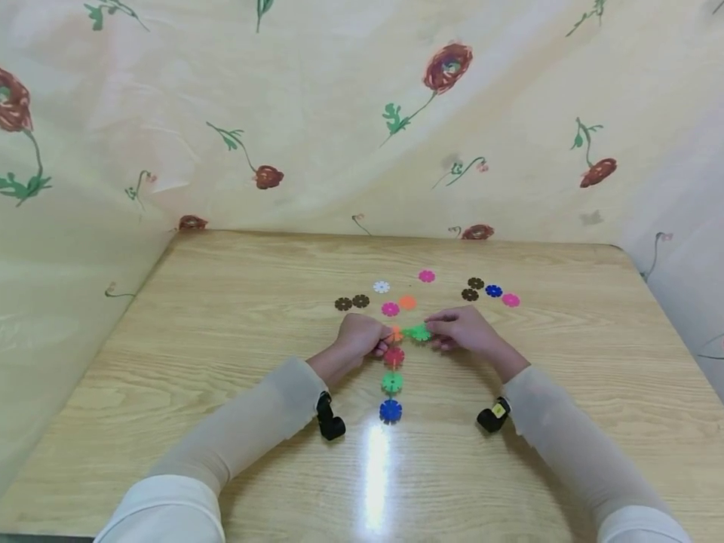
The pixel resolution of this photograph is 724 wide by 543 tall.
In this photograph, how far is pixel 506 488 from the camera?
0.46 m

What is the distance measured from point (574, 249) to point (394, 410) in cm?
55.4

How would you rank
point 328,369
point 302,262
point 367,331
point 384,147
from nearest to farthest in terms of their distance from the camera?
point 328,369 < point 367,331 < point 384,147 < point 302,262

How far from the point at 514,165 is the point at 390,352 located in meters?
0.42

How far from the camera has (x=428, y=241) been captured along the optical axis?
79.3 centimetres

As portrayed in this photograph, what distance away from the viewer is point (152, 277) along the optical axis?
73.7 cm

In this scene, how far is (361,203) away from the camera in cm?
72.8

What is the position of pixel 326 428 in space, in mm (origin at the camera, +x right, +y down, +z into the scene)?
(-48, 233, 481)

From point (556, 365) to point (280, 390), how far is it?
1.414 feet

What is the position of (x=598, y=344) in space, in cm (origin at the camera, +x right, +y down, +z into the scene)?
(40.2, 13.7, 58.7)

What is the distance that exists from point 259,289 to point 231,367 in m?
0.18

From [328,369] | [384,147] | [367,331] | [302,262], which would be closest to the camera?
[328,369]

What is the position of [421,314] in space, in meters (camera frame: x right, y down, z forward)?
(0.109, 0.087, 0.650)

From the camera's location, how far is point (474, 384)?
22.08 inches

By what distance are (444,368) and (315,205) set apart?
0.43 metres

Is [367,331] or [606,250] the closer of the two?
[367,331]

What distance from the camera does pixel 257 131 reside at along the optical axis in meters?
0.61

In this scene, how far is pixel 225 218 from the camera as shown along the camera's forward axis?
31.26 inches

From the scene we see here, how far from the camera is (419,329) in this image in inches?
23.43

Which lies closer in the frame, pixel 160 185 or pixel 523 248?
pixel 160 185

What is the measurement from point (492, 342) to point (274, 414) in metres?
0.31

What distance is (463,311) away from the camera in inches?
22.48
